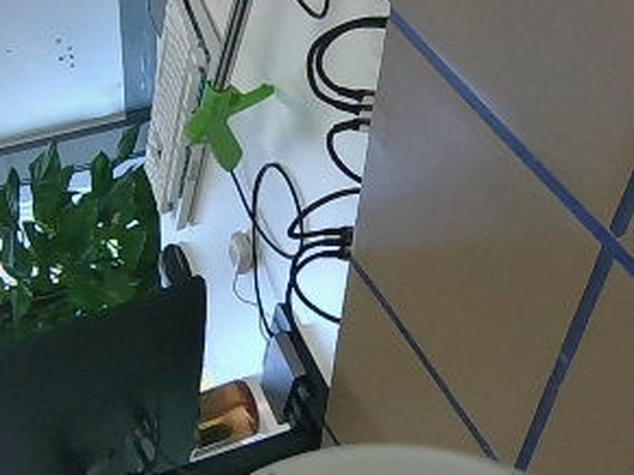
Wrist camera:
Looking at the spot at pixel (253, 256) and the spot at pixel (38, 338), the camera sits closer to the spot at pixel (38, 338).
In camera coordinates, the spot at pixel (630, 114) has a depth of 50.3 cm.
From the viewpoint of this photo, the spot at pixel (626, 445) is 58.3 cm away.
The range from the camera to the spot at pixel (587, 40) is 51.6 cm.
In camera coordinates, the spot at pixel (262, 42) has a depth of 108.4 cm.
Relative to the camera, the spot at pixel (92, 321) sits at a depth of 99.5 cm.
